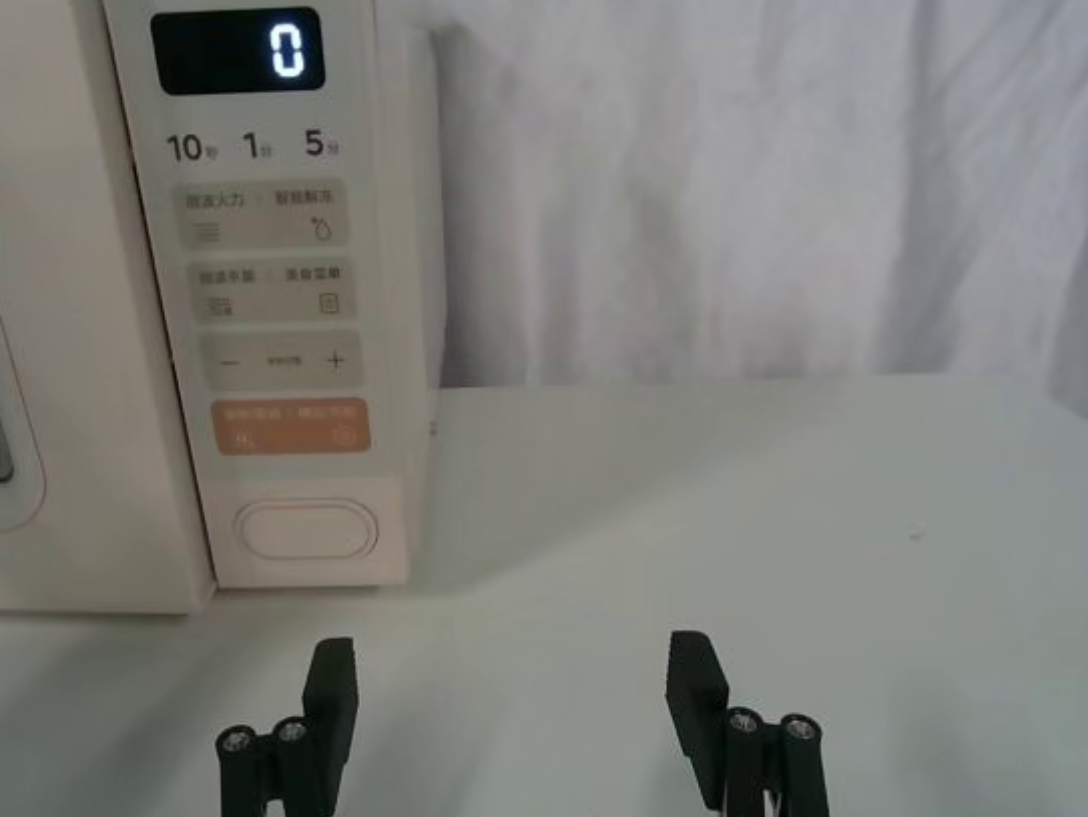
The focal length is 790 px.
What is the real-world size of the button near column 310, row 530 at its longest? (Unit: cm)

5.4

